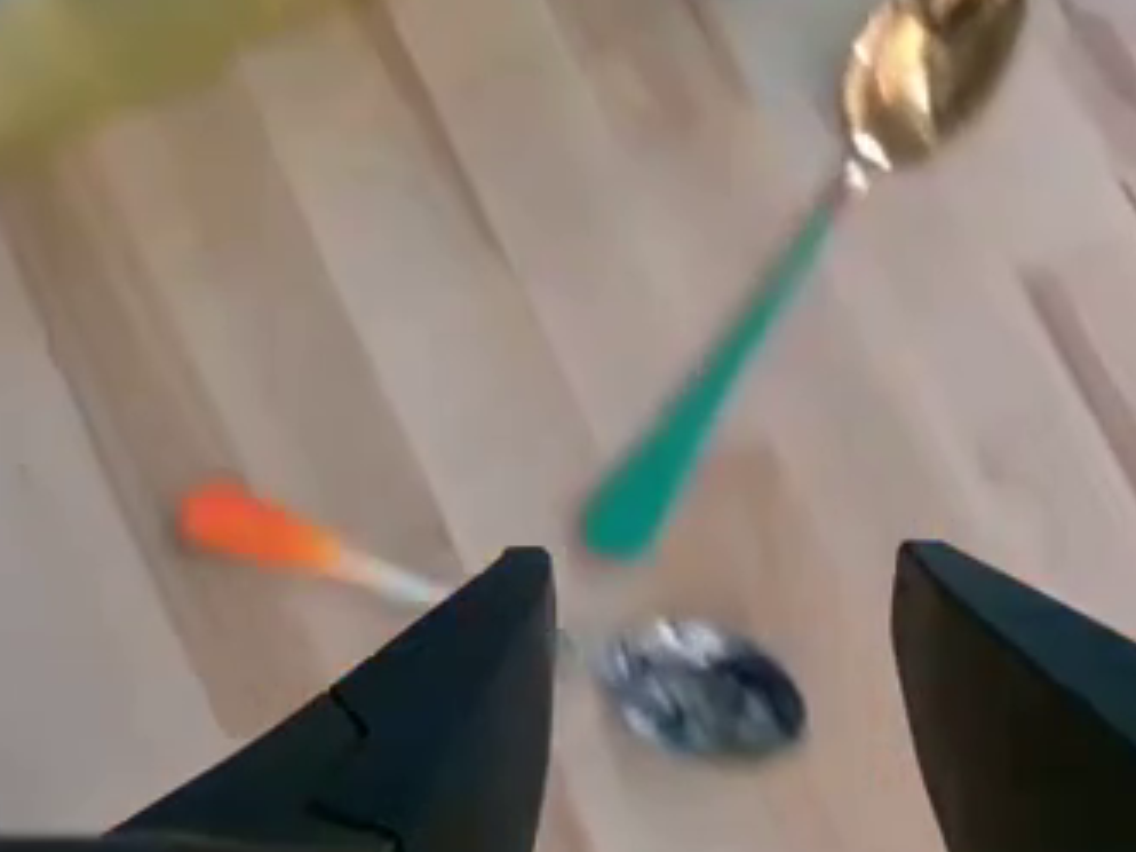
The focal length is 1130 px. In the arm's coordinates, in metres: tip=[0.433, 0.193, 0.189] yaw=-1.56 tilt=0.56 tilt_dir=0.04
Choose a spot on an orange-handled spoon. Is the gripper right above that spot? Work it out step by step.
Orange-handled spoon: at (701, 688)
Spot straight below the gripper: (692, 631)
Gap right in the picture ≈ 0.002 m
Gap up in the picture ≈ -0.014 m
Picture right, in the arm's axes = (cos(yaw), sin(yaw)) = (cos(-1.56), sin(-1.56)) = (0.011, -1.000)
Picture up, in the arm's axes = (-sin(yaw), cos(yaw)) = (1.000, 0.011)
Move = gap right × picture right + gap up × picture up = 0.002 × (0.011, -1.000) + (-0.014) × (1.000, 0.011) = (-0.014, -0.002) m
Target = tip + move = (0.433, 0.193) + (-0.014, -0.002) = (0.419, 0.191) m
Distance to move = √((-0.014)² + (-0.002)²) = 0.014 m
Lined up (within 0.02 m)? 0.014 < 0.02, so yes
